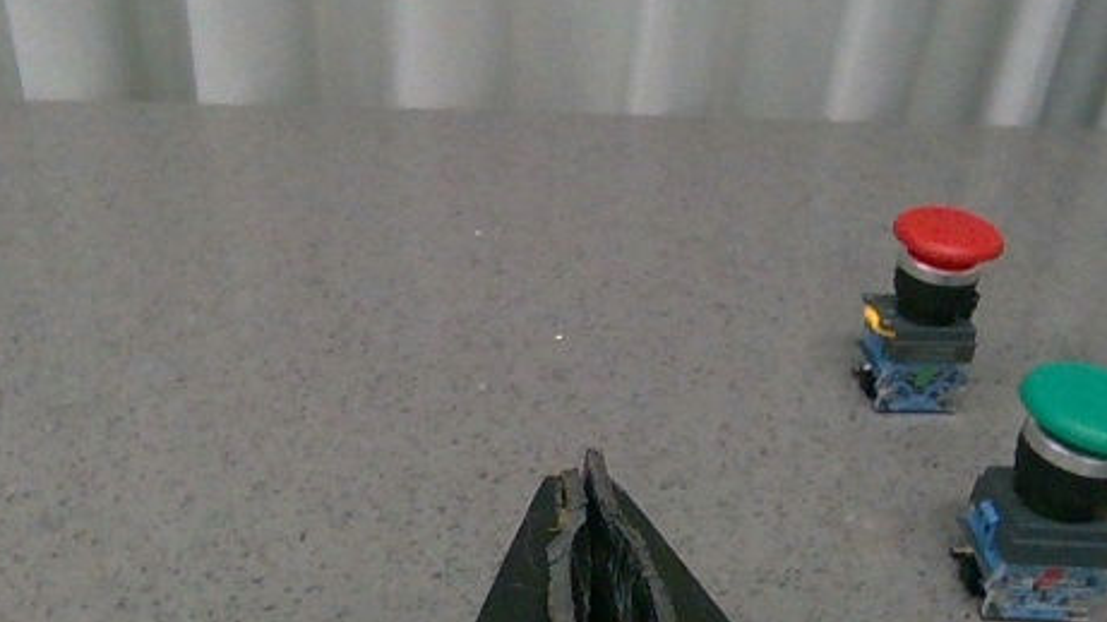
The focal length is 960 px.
1. Tell me the distance between the camera and the green button seen at (1103, 411). Report lengths in inches. Tell me briefly.
10.1 inches.
2. How wide is the red button seen at (942, 236), so I know how far to open the claw? Report lengths in inches. Tell me briefly.
Roughly 1.4 inches.
3. Quick one: depth of the red button seen at (942, 236)? Report lengths in inches. Tell me briefly.
Roughly 13.6 inches from the viewpoint.
4. In the actual world, the red button seen at (942, 236) is how far from the green button seen at (1103, 411)? Report lengths in inches. Tell me briefly.
Around 4.0 inches, point to point.
